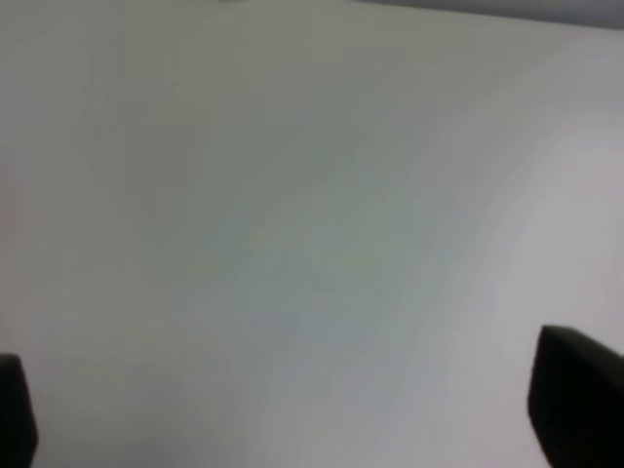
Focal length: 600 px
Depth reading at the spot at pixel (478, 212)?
17.4 inches

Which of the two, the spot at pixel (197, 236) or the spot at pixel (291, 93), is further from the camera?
the spot at pixel (291, 93)

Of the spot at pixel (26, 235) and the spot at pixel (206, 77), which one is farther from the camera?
the spot at pixel (206, 77)

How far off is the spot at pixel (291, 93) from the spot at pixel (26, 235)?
9.2 inches

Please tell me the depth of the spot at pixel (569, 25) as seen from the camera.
22.0 inches

